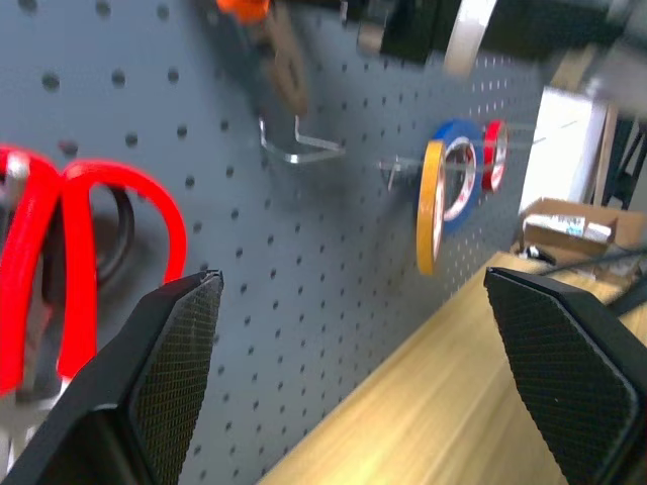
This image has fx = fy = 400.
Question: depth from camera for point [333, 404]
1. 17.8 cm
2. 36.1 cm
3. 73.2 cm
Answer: 2.

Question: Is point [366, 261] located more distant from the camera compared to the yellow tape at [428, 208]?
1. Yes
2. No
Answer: 1.

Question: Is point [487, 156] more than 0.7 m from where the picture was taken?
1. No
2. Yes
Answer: 1.

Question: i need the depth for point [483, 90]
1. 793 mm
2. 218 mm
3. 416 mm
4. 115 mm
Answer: 3.

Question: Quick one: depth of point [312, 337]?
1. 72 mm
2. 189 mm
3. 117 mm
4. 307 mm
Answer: 4.

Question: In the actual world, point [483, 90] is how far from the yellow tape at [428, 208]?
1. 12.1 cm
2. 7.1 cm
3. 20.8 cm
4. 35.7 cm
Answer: 3.

